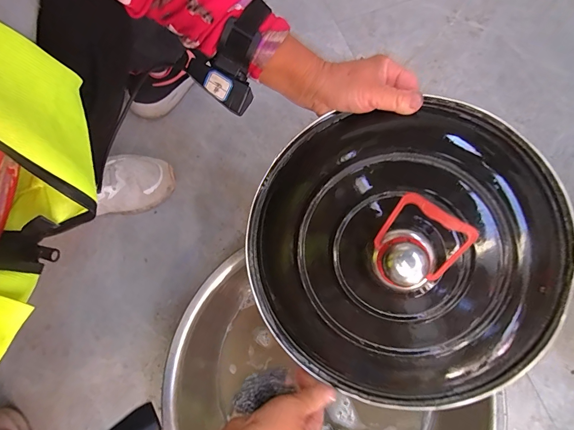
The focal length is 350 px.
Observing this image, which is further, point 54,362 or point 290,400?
point 54,362

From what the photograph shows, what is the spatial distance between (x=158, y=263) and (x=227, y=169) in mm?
189

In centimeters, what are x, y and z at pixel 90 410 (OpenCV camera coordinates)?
(-27.7, 27.6, 50.3)

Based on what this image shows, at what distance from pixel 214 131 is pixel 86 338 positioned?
1.237ft

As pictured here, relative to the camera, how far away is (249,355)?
1.630 ft

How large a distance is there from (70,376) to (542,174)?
64.0 cm

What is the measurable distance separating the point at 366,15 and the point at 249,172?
16.14 inches

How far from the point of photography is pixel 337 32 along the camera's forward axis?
2.258 feet

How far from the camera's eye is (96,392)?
1.670 feet

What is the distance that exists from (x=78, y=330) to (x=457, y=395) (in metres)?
0.509

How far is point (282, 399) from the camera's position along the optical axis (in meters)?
0.336

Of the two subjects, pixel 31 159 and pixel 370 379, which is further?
pixel 370 379

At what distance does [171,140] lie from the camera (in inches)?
23.91

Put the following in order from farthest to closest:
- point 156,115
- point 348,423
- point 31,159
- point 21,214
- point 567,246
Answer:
point 156,115 > point 348,423 > point 567,246 > point 21,214 > point 31,159

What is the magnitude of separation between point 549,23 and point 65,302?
1010mm

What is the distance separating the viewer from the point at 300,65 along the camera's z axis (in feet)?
1.121

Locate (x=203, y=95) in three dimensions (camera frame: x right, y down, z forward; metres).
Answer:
(-0.148, -0.214, 0.618)

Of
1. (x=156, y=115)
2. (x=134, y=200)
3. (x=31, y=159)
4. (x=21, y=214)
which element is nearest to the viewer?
(x=31, y=159)

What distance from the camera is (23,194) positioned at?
250mm

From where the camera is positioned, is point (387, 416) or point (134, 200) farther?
point (134, 200)

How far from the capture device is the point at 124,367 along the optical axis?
1.691ft

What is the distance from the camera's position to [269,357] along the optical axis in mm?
494

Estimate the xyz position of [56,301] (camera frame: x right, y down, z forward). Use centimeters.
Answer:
(-35.0, 13.1, 53.6)
